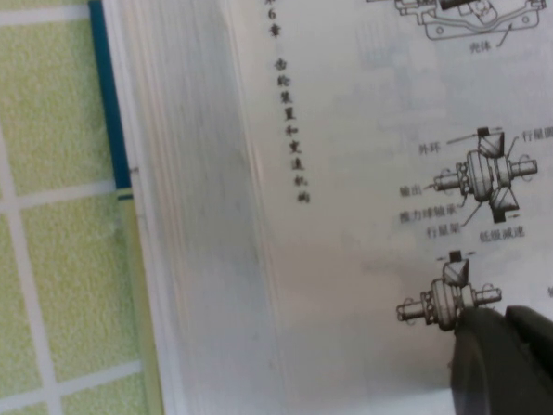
depth of point x=500, y=272
A. 0.144 m B. 0.247 m
-> A.
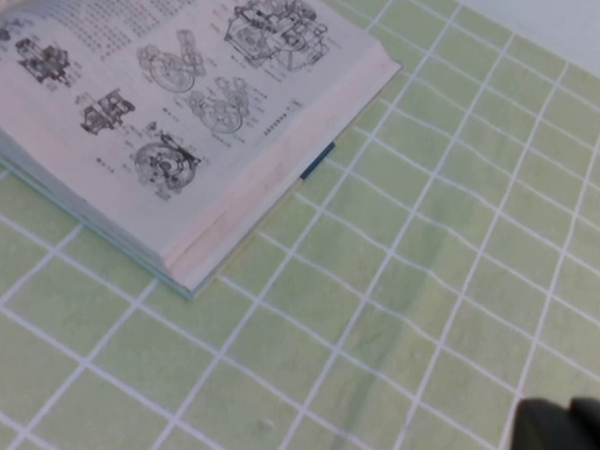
depth of point x=269, y=434
A. 0.322 m B. 0.948 m C. 0.553 m D. 1.627 m
-> A.
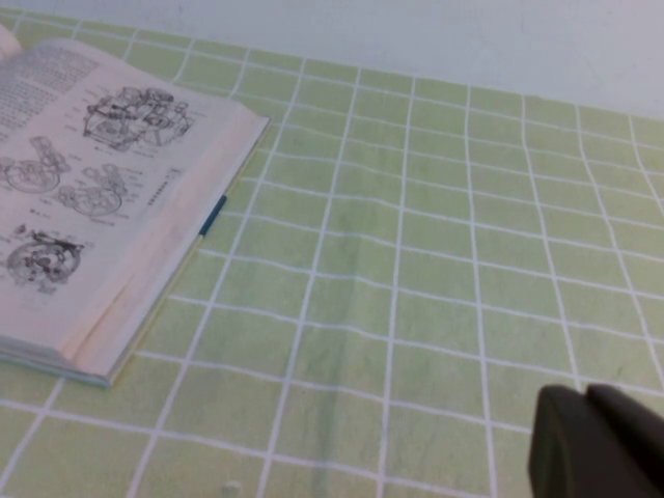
depth of point x=17, y=360
A. 0.583 m B. 0.280 m
-> B.
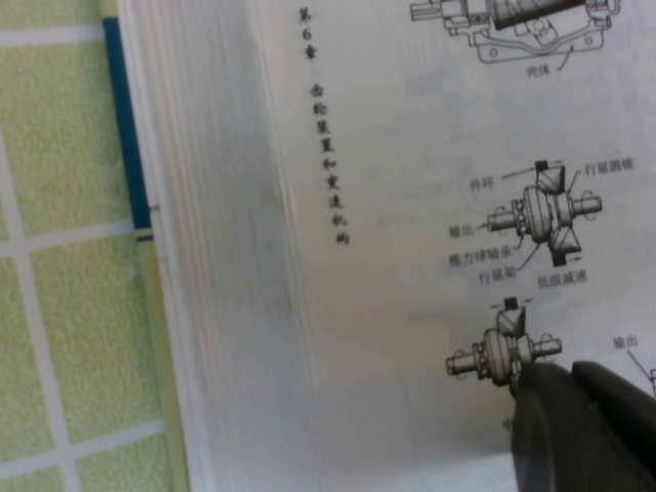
depth of point x=576, y=272
A. 0.094 m B. 0.146 m
-> B.
